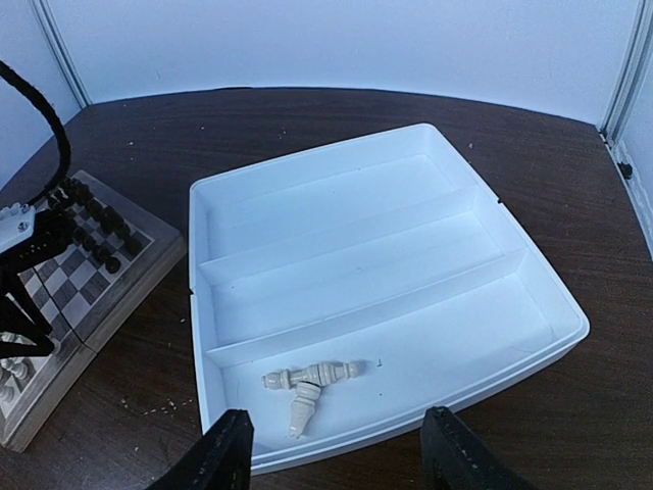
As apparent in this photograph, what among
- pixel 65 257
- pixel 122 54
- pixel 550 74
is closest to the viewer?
pixel 65 257

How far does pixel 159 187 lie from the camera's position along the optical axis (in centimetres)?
40.7

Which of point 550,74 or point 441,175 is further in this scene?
point 550,74

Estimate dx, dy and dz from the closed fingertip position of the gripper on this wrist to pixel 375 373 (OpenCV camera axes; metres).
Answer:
(0.030, 0.039, 0.142)

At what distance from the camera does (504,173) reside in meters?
0.36

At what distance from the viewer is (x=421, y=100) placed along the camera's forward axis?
1.582 feet

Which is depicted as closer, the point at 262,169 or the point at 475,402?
the point at 475,402

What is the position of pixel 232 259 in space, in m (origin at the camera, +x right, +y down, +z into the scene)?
(-0.083, 0.015, 0.280)

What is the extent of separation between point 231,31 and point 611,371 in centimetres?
69.9

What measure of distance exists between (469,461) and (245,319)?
0.769ft

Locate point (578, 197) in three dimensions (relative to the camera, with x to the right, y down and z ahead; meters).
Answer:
(0.284, -0.051, 0.327)

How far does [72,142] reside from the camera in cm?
56.4

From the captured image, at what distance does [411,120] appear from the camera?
1.460 ft

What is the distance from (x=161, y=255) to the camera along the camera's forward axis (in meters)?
0.30

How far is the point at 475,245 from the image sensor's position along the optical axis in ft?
0.97

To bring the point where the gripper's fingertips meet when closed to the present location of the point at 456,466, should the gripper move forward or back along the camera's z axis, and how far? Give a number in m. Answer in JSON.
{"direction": "back", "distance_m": 0.028}

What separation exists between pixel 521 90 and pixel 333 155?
1.156 ft

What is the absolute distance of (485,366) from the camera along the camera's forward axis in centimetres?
22.5

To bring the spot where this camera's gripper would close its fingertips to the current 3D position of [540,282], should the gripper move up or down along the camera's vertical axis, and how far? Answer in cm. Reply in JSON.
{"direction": "up", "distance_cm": 2.3}

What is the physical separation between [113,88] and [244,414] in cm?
88.1

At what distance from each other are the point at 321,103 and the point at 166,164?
246 millimetres

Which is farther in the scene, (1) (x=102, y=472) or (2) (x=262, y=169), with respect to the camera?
(2) (x=262, y=169)

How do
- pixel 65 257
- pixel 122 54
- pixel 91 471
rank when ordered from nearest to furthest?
pixel 91 471 → pixel 65 257 → pixel 122 54

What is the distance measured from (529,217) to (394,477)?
0.27 metres

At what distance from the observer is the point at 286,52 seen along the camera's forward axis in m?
0.53

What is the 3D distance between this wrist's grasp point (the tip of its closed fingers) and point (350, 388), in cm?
14.5

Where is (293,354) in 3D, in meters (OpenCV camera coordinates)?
(-0.029, 0.084, 0.249)
